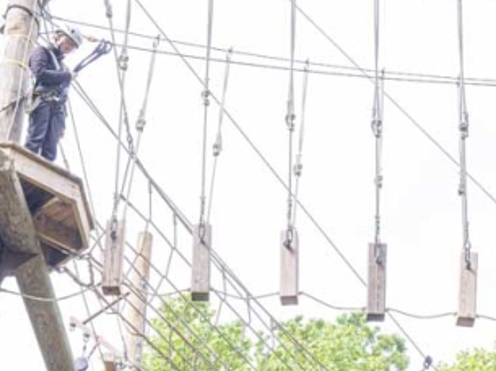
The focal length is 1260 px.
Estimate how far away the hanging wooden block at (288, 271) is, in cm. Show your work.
Edges: (289, 226), (289, 305)
Physical span ≈ 39.6 cm
Span in pixels = 305 - 226 = 79 px
Distance from the camera = focal length · physical span / span in pixels = 1260 · 39.6 / 79 = 631.6 cm
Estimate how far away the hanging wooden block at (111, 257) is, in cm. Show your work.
Edges: (116, 218), (110, 296)
Physical span ≈ 38.7 cm
Span in pixels = √((116 - 110)² + (296 - 218)²) = 78 px
Distance from the camera = focal length · physical span / span in pixels = 1260 · 38.7 / 78 = 625.2 cm
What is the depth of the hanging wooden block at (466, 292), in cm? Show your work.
Edges: (468, 249), (465, 327)
Physical span ≈ 39.6 cm
Span in pixels = √((468 - 465)² + (327 - 249)²) = 78 px
Distance from the camera = focal length · physical span / span in pixels = 1260 · 39.6 / 78 = 639.7 cm
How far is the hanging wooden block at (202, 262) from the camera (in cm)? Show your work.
Edges: (201, 222), (200, 301)
Physical span ≈ 38.9 cm
Span in pixels = √((201 - 200)² + (301 - 222)²) = 79 px
Distance from the camera = focal length · physical span / span in pixels = 1260 · 38.9 / 79 = 620.4 cm
